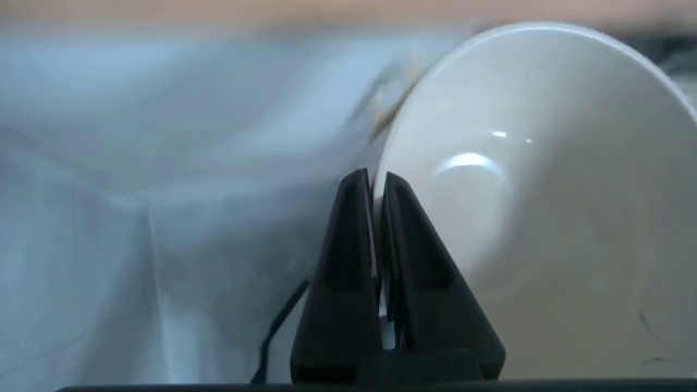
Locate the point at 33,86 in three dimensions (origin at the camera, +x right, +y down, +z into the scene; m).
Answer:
(-0.199, -0.072, 0.222)

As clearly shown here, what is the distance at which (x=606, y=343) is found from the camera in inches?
4.97

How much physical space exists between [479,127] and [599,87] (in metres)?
0.043

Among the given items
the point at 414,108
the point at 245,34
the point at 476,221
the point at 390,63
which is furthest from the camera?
the point at 390,63

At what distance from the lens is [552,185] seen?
5.95 inches

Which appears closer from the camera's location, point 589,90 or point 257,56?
point 589,90

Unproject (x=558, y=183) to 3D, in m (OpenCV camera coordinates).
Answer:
(0.090, -0.007, 0.150)

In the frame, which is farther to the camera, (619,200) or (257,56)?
(257,56)

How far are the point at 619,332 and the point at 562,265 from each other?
30 millimetres

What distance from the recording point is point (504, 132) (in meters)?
0.150

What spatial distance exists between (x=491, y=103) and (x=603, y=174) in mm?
54

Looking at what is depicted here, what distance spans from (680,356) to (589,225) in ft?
0.170

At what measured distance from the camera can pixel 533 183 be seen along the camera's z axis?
6.05 inches

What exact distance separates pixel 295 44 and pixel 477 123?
135 mm

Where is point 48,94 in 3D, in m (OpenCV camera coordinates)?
(-0.199, -0.071, 0.234)

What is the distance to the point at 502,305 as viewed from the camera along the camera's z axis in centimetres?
14.7

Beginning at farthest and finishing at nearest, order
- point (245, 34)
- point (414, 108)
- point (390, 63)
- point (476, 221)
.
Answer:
point (390, 63) → point (245, 34) → point (476, 221) → point (414, 108)

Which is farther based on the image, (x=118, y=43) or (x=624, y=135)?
(x=118, y=43)

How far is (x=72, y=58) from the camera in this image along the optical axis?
200mm

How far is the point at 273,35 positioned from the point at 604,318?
214 mm

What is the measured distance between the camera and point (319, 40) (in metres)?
0.225

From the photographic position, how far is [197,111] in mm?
302

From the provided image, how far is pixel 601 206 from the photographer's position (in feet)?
0.467
